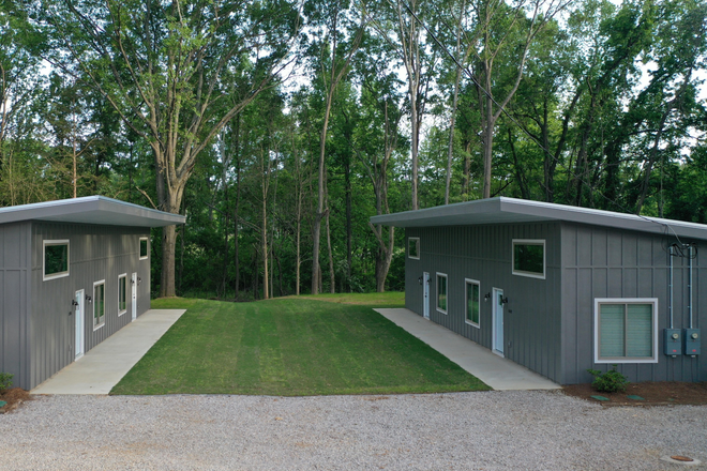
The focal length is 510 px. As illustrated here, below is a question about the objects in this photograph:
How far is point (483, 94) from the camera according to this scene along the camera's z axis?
25609mm

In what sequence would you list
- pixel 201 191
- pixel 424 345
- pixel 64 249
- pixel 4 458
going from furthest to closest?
1. pixel 201 191
2. pixel 424 345
3. pixel 64 249
4. pixel 4 458

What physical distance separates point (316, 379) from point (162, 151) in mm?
15749

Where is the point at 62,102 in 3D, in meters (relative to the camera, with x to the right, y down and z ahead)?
(-13.49, -6.19, 23.89)

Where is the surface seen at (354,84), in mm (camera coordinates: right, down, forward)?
(29, -8297, 28188)

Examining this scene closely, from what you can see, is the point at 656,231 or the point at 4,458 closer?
the point at 4,458

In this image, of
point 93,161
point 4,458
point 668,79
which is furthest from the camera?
point 93,161

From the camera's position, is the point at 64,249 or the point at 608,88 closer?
the point at 64,249

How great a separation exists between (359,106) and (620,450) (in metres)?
27.6

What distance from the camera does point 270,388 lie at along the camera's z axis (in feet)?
28.1

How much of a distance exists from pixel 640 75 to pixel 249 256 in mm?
23802

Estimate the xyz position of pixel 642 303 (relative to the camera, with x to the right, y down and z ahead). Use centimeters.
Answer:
(486, 114, 866)

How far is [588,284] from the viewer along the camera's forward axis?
8578 mm

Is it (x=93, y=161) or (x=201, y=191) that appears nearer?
(x=93, y=161)

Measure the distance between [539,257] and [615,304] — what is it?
1447mm

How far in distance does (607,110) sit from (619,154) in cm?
225

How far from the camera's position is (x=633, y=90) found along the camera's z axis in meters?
23.4

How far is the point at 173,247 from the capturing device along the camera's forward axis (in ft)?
72.7

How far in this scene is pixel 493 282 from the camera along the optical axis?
37.3 ft

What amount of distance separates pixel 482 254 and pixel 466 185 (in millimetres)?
15103

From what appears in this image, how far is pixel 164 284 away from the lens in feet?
73.6

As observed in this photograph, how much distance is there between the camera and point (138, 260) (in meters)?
16.9

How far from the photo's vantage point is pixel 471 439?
20.6 ft
